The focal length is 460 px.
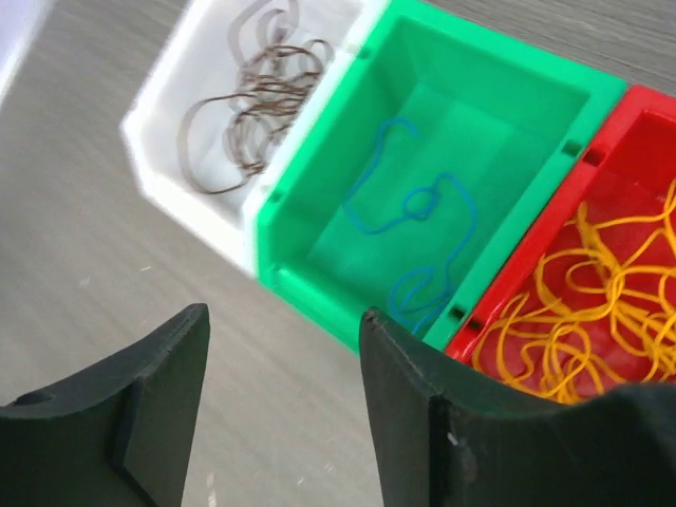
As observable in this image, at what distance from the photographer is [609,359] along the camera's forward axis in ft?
0.840

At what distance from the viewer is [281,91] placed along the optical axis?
1.074 ft

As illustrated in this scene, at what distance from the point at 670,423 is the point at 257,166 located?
1.076 ft

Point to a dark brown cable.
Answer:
(260,94)

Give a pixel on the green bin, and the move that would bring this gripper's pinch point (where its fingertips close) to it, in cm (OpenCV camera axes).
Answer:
[524, 90], offset (11.3, -10.3, 9.6)

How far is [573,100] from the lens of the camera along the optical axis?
23.0cm

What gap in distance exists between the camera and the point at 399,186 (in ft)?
1.022

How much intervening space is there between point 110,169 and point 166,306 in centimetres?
13.9

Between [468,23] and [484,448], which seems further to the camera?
[468,23]

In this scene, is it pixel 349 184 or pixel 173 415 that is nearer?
pixel 173 415

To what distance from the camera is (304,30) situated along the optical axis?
1.128ft

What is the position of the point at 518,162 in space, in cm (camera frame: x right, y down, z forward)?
(10.8, -5.5, 29.0)

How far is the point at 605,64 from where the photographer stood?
0.286 m

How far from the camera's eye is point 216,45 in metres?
0.306

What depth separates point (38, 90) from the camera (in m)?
0.429

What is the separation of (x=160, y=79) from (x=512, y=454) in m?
0.306

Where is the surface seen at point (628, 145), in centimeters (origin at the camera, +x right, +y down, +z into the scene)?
(14.1, -5.3, 23.8)

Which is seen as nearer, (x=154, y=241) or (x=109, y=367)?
(x=109, y=367)

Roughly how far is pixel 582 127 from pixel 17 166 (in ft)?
1.581
